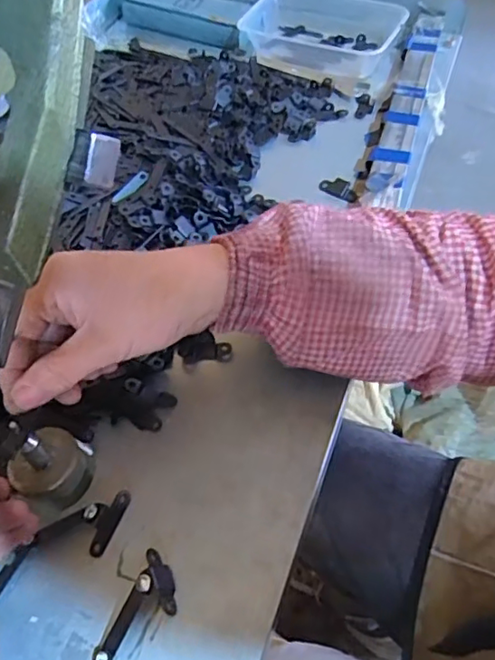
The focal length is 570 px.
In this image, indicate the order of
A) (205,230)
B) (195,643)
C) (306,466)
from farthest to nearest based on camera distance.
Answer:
(205,230) → (306,466) → (195,643)

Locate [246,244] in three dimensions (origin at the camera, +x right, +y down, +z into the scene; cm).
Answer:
(0.0, -4.7, 30.8)

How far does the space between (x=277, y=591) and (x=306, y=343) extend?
0.431 feet

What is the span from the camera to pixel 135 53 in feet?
2.017

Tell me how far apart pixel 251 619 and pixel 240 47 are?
549 mm

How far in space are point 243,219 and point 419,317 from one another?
0.177 metres

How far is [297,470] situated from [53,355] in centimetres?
15.4

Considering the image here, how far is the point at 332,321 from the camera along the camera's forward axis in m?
0.322

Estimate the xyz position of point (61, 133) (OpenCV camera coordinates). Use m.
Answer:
(-0.067, -0.071, 0.204)

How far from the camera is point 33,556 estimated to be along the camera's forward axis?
32.3 centimetres

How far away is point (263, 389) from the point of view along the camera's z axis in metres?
0.377

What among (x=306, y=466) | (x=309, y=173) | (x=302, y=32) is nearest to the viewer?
(x=306, y=466)

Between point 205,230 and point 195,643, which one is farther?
point 205,230

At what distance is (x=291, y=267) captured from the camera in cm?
30.1

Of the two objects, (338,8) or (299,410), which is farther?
(338,8)

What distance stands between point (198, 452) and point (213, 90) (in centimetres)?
38.0

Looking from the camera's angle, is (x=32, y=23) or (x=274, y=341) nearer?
(x=32, y=23)

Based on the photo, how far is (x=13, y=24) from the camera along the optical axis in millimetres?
189

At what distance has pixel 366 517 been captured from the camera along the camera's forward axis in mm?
519

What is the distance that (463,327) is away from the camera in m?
0.320

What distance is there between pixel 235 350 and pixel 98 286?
12.3cm

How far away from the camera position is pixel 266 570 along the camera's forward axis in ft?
1.026

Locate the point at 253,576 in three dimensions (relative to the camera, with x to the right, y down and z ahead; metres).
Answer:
(0.004, 0.130, 0.311)
